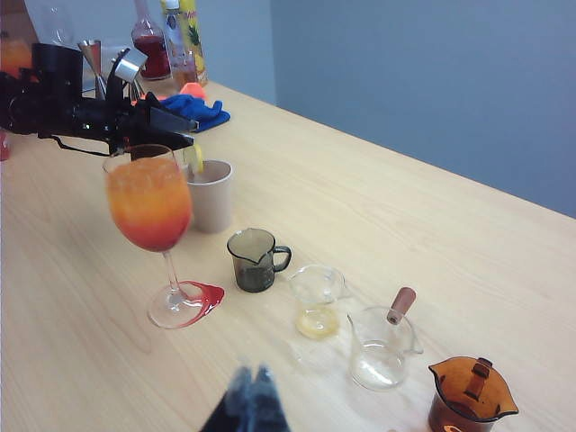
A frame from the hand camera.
Q1. Along the approach vector, what's the offset from the TCP to the grey cup at (254, 259)? Reply in plain English.
A1. Around 32.9 cm to go.

Q2. how far left-right is the grey cup at (254, 259) relative to the hand
Reply in plain English.
A2. About 4.5 cm left, I think.

Q3. how far r the fingers from the goblet at (151, 202)
Reply in plain English.
A3. Something like 31.4 cm.

